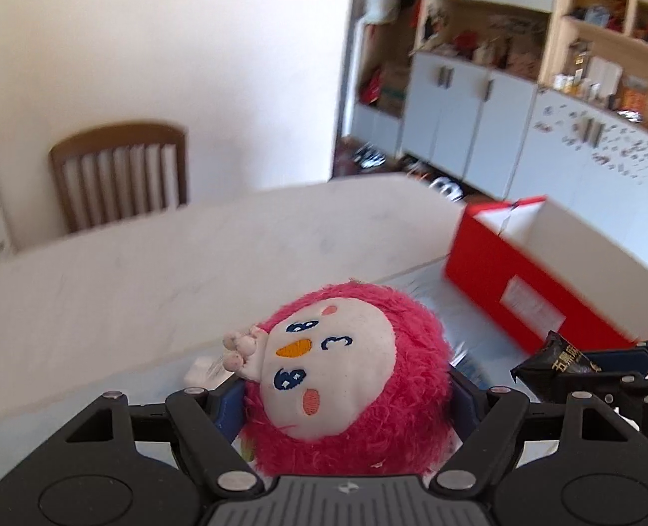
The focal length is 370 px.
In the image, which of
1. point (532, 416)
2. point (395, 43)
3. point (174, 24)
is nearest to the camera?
point (532, 416)

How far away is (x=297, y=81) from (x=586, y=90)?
1661 millimetres

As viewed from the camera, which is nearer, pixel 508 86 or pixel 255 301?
pixel 255 301

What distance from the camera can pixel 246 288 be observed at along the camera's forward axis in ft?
1.435

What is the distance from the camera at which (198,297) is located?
417mm

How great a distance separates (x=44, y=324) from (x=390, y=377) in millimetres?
430

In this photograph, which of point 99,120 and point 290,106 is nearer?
point 99,120

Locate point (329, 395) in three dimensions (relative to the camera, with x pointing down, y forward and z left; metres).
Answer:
(0.038, 0.104, -0.001)

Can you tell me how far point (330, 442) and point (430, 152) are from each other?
2679 millimetres

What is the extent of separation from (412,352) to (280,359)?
4.2cm

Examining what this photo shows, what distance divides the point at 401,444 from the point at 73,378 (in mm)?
346

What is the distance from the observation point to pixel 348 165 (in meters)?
2.846

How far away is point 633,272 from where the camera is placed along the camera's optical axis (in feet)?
1.273

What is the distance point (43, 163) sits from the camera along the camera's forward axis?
87.4 centimetres

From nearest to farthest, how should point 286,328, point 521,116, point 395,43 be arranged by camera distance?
point 286,328, point 521,116, point 395,43

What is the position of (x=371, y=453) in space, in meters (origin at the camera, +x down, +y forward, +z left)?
(0.056, 0.098, -0.013)

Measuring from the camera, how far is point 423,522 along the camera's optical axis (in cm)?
4.7

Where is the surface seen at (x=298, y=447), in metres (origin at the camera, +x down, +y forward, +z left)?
(0.055, 0.102, 0.008)

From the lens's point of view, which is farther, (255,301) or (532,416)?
(255,301)

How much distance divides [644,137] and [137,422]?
6.879ft

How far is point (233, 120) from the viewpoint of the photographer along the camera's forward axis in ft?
3.905

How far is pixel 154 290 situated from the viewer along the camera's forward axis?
0.418 meters

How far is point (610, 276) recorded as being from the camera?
1.394ft
